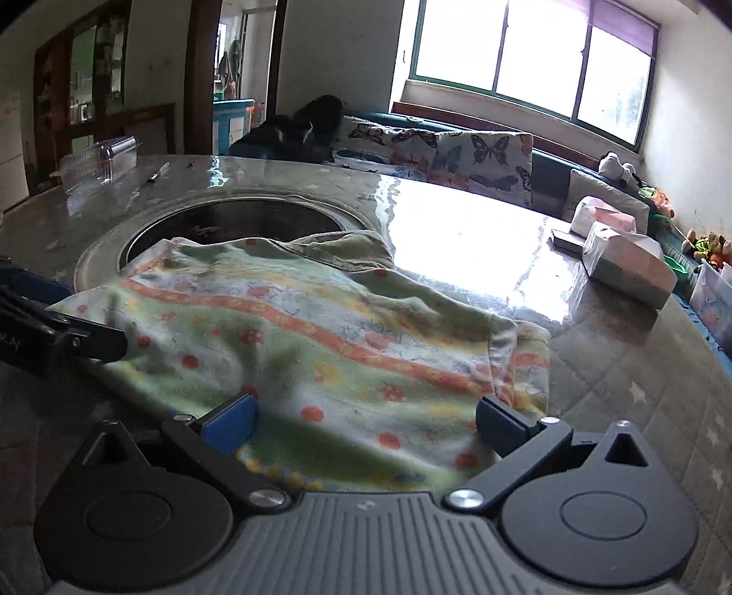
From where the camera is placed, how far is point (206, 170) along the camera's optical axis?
1.730 ft

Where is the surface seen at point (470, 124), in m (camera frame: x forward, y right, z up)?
(2.014, 0.733, 1.340)

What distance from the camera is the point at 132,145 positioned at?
508 mm

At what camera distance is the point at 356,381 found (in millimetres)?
164

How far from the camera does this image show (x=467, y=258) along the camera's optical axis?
0.33 meters

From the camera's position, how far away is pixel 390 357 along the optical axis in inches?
7.15

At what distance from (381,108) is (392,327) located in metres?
2.09

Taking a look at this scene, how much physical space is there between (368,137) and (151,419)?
1.91 m

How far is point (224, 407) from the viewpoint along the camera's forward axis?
105 millimetres

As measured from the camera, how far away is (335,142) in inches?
69.42

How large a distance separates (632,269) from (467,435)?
0.33m

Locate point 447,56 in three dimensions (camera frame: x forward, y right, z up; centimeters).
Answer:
(205.4, 65.1, 206.8)

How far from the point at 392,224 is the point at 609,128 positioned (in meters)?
2.92

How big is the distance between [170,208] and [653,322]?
613mm

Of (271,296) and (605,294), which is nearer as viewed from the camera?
(271,296)

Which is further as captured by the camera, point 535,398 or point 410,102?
point 410,102

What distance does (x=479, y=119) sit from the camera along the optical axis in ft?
6.54

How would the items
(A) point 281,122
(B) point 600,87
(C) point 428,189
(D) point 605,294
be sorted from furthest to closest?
1. (B) point 600,87
2. (A) point 281,122
3. (C) point 428,189
4. (D) point 605,294

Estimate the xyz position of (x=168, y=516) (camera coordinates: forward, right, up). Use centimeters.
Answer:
(4.5, -3.5, -3.5)

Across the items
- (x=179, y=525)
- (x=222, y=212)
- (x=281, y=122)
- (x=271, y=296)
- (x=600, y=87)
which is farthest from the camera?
(x=600, y=87)

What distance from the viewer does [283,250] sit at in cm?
25.5

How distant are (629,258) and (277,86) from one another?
2.31m

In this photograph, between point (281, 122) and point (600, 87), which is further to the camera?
point (600, 87)
